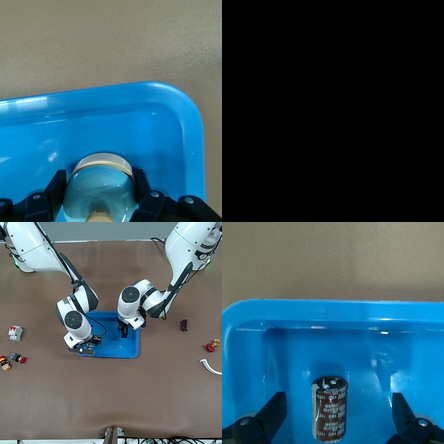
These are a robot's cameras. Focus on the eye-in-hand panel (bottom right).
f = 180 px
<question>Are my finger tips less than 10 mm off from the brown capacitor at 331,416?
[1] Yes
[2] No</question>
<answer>[2] No</answer>
